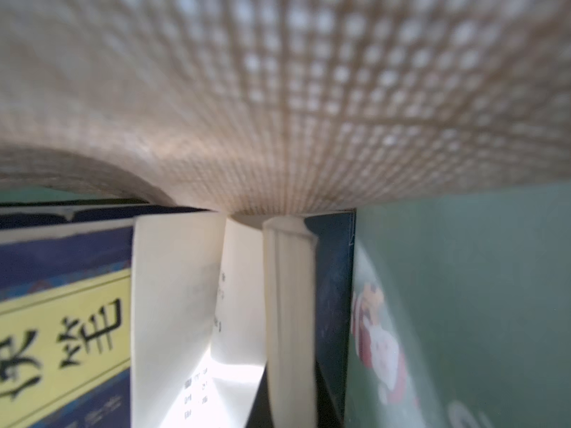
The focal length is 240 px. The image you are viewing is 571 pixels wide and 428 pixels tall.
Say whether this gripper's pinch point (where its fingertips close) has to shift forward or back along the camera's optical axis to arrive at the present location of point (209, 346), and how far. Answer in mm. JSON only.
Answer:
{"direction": "forward", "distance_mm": 27}

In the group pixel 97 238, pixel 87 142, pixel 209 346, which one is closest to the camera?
pixel 87 142

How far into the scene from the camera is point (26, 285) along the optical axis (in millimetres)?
64

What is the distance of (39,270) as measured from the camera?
0.217 ft

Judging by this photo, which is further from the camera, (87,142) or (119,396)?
(119,396)

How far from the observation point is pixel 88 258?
0.254 feet

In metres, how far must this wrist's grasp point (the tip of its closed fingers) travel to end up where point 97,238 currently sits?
0.08

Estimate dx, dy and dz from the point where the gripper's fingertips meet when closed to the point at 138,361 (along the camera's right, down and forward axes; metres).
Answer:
(-0.059, 0.003, 0.001)

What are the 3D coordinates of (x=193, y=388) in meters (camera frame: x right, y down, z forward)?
(-0.046, 0.081, 0.117)

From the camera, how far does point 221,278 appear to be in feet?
0.38

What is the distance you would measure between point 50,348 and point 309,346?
7.6cm

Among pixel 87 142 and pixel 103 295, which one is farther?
pixel 103 295

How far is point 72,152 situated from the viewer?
0.06 metres

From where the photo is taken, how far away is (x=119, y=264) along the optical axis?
8.6 centimetres

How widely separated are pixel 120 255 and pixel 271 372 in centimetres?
6.5

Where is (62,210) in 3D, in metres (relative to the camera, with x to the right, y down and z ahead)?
(-0.067, -0.001, 0.072)

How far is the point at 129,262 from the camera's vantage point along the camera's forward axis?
0.09 meters

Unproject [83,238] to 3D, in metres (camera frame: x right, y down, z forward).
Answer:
(-0.064, 0.007, 0.076)

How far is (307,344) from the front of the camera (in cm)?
7.1

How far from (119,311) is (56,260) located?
28mm

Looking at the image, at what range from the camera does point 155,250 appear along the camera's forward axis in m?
0.10

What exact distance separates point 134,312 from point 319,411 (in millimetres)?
74

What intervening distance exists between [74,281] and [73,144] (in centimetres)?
4.1

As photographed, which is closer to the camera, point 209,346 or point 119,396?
point 119,396

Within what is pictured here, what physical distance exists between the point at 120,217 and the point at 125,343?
45mm

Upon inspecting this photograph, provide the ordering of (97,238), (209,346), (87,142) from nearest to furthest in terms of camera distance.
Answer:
1. (87,142)
2. (97,238)
3. (209,346)
